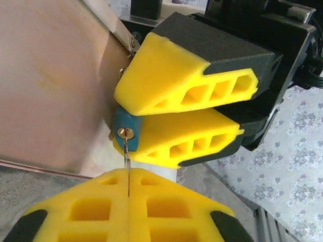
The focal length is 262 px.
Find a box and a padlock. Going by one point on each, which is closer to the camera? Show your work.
Box: pixel (9, 58), depth ~ 8.3 cm
Padlock: pixel (126, 122), depth ~ 11.5 cm
Comparison: 8.3 < 11.5
Answer: box
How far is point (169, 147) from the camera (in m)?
0.128
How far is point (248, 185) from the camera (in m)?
0.659
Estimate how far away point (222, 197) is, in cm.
55.7
